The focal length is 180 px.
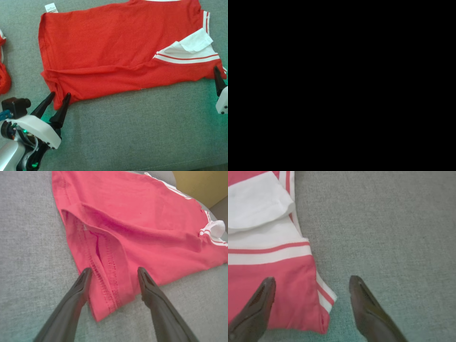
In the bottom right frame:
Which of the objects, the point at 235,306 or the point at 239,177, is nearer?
the point at 235,306

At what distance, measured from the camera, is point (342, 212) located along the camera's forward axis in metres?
0.17

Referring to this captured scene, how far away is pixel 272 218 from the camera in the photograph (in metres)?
0.13

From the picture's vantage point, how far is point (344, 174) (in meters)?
0.19

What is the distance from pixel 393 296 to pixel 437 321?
0.119ft

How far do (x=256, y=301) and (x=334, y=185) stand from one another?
0.14 meters

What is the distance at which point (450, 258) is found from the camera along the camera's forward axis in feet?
0.56

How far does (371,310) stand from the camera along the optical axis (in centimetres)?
8.2

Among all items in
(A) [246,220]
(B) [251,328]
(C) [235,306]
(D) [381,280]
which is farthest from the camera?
(D) [381,280]

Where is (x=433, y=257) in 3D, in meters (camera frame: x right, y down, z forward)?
(0.075, 0.001, 0.168)

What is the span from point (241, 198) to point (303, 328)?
0.11 m

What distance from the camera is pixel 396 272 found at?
0.504ft

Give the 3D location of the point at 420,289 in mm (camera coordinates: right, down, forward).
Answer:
(60, 26, 152)

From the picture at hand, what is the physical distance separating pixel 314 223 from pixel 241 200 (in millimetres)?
61

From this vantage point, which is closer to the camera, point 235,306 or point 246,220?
point 235,306

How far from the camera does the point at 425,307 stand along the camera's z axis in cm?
14.6

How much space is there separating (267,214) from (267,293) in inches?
2.88

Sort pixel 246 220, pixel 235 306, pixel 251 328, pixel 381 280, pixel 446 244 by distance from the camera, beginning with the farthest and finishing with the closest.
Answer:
pixel 446 244 → pixel 381 280 → pixel 246 220 → pixel 235 306 → pixel 251 328

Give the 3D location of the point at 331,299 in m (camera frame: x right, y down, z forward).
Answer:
(-0.007, 0.030, 0.126)

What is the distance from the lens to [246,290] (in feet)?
0.36

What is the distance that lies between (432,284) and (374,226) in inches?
2.58

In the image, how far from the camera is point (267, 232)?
0.13 metres

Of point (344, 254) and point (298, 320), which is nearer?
point (298, 320)
